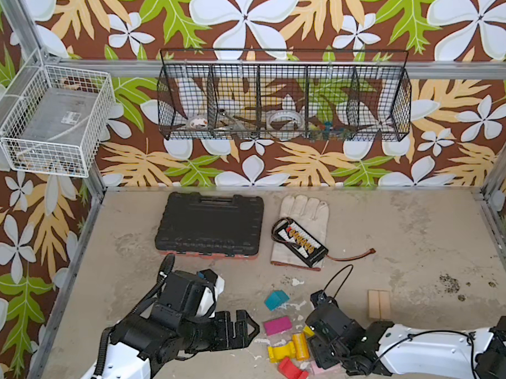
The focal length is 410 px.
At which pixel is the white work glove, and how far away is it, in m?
(312, 215), 1.151 m
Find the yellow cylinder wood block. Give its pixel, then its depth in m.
(274, 353), 0.890 m
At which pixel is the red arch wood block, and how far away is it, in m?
(286, 367), 0.873 m
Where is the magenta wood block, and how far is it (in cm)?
(282, 324), 95.3 cm
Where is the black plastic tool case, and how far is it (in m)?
(196, 224), 1.091 m
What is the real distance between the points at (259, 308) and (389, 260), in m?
0.37
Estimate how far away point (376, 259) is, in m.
1.07
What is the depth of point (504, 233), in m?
1.19
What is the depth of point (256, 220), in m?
1.09
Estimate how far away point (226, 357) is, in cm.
90.4
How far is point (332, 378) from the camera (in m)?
0.88
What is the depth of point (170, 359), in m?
0.59
